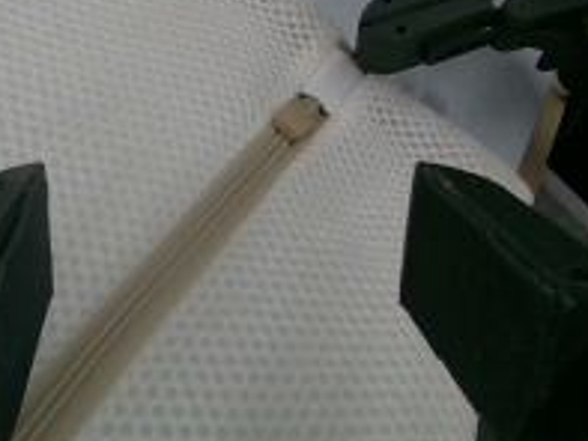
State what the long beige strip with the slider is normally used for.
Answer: It is a zipper, used for opening and closing a fabric item.
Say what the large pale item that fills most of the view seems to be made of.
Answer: It seems to be made of a soft, woven or knitted mesh fabric.
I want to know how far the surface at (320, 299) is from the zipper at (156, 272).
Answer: 2.0 in
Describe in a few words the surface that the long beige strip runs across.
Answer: White mesh fabric
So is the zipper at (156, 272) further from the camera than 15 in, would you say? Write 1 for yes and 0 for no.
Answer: 0
